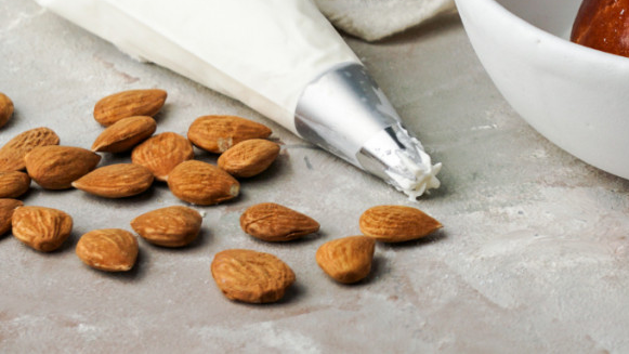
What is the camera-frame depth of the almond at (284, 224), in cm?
93.9
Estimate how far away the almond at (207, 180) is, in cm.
95.7
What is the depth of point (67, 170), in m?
0.964
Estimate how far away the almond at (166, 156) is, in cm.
97.3
